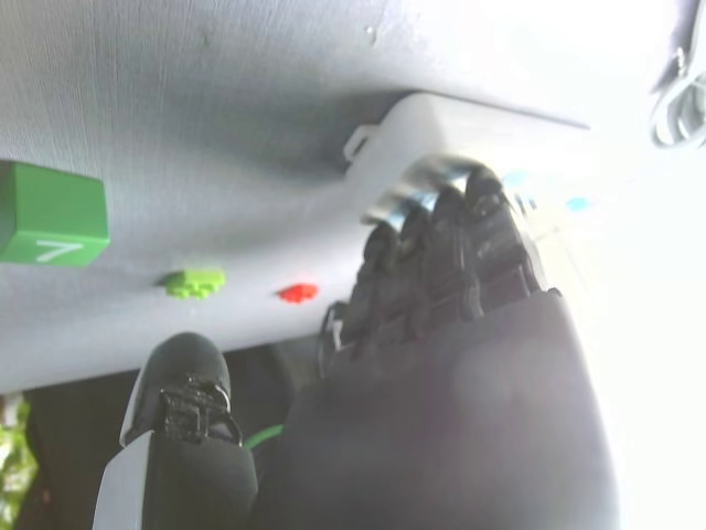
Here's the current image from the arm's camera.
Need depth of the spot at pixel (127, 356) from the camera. 22.7 inches
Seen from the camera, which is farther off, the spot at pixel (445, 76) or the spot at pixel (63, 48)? the spot at pixel (445, 76)
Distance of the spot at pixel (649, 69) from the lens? 8.2 inches
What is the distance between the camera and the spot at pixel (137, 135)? 5.9 inches
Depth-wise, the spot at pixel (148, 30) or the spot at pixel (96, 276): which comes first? the spot at pixel (148, 30)
